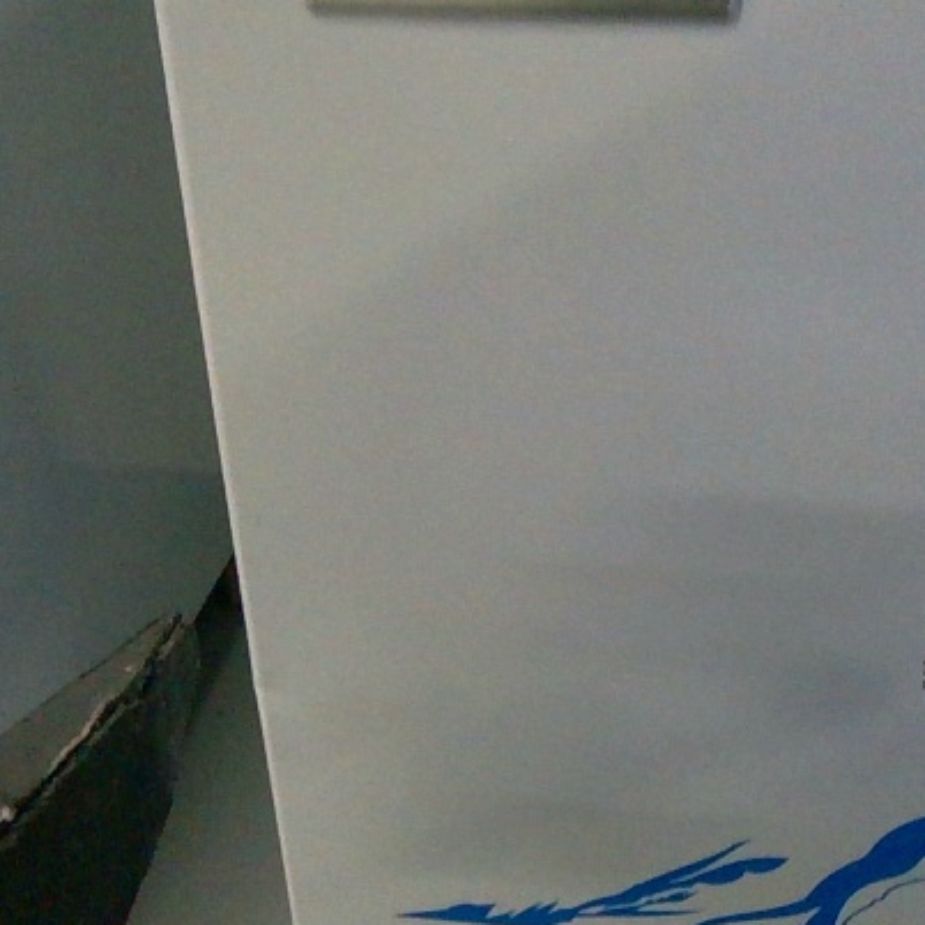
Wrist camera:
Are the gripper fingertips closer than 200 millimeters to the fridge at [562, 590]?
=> Yes.
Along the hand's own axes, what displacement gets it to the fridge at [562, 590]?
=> 10 millimeters right, 57 millimeters down, 84 millimeters forward.
